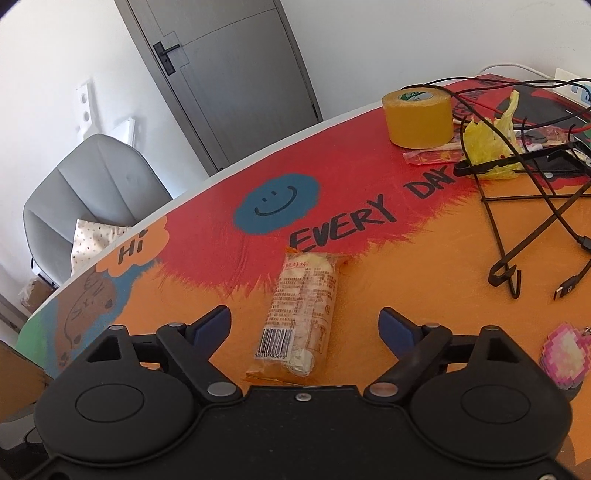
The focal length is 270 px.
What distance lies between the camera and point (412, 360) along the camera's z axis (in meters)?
0.069

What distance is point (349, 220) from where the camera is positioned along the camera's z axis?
23.2 cm

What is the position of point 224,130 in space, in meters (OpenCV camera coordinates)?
(-0.510, -0.734, 1.630)

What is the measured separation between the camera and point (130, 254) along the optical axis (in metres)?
0.322

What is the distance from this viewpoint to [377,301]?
17.5 centimetres

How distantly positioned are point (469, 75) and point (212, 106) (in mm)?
1464

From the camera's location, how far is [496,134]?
191 millimetres

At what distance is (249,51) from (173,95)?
0.534 meters

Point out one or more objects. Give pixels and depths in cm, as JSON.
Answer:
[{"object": "long cracker pack", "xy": [303, 314], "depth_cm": 15.8}]

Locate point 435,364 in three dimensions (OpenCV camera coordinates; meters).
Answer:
(0.040, 0.037, 0.071)

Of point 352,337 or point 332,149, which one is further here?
point 332,149

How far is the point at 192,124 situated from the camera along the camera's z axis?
59.89 inches

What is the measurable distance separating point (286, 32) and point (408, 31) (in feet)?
3.595

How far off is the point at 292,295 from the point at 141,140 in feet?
5.818

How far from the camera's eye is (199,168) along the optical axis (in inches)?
68.28

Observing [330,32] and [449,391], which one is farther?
[330,32]

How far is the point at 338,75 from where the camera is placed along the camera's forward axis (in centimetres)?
121.5

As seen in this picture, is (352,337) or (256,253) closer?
(352,337)
